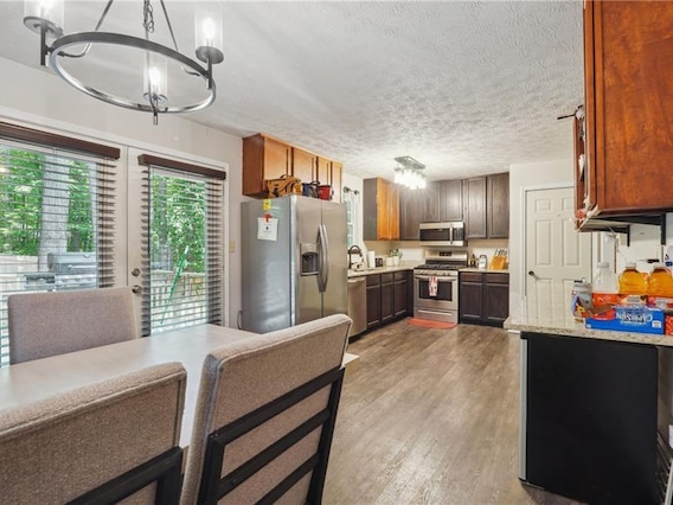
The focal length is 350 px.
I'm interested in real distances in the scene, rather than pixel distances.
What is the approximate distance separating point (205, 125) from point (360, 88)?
158 cm

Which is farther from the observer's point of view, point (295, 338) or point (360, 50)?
point (360, 50)

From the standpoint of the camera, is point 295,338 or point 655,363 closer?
point 295,338

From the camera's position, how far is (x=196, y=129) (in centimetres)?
322

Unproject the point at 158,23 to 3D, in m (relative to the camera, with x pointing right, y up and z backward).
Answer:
(-0.91, 1.17, -1.81)

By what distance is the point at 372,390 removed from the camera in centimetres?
290

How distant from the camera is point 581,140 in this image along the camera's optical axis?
2.00m

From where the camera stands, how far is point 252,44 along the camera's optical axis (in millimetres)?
1972

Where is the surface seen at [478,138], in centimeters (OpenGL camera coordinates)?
(145, 117, -362)

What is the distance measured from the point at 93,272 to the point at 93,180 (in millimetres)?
664

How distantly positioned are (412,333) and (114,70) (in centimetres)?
415

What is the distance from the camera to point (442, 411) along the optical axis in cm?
253

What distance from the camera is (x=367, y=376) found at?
10.6ft

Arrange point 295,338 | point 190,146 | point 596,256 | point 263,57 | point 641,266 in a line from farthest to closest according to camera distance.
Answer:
point 596,256 > point 190,146 > point 263,57 > point 641,266 > point 295,338

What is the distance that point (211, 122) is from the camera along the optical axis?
321cm

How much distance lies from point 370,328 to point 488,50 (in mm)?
3626

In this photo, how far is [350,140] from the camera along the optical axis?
3695 millimetres

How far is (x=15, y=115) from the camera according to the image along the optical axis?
2184 millimetres

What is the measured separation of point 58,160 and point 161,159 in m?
0.68

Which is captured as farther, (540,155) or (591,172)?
(540,155)

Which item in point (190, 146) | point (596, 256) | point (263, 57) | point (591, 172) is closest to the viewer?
point (591, 172)

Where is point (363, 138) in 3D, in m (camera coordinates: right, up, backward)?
(0.27, 1.17, -3.61)

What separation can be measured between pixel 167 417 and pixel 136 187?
2.65 metres
